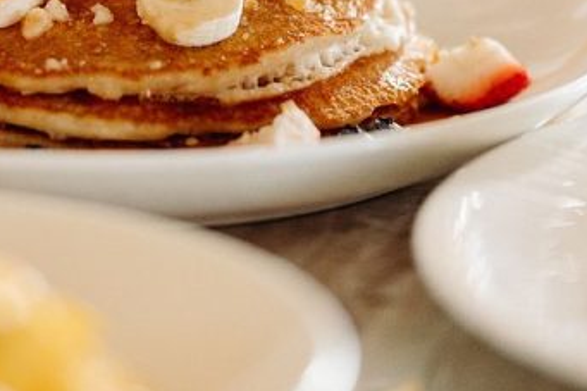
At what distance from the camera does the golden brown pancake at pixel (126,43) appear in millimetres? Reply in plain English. Looking through the camera, the golden brown pancake at pixel (126,43) is about 607 millimeters away.
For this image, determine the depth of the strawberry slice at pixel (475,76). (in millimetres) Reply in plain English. The range from the camera to the strawberry slice at pixel (475,76) is 639 millimeters.
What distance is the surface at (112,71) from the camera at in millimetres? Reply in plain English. In this image, the depth of the surface at (112,71) is roughly 597 millimeters.
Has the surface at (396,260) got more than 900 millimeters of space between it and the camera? No
